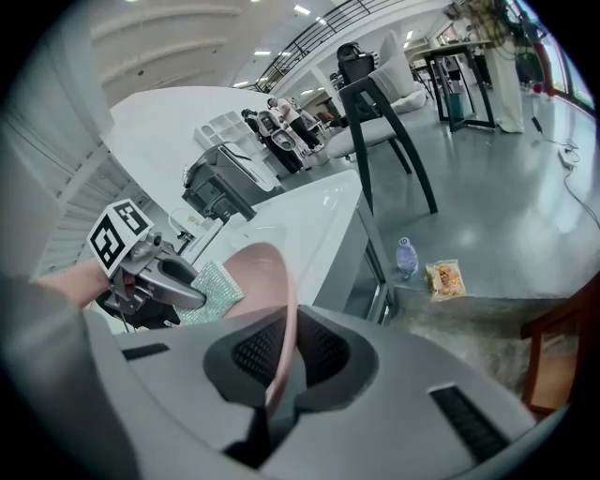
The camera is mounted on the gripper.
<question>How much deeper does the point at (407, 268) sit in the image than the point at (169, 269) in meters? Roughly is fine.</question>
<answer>0.22 meters.</answer>
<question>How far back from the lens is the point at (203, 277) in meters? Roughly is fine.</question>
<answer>0.19 meters.</answer>
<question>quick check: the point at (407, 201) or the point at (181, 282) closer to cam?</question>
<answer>The point at (181, 282).</answer>
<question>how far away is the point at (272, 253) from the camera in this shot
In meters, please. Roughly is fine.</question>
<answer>0.17 meters.</answer>
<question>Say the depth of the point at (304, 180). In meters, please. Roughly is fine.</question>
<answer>2.05 meters.</answer>
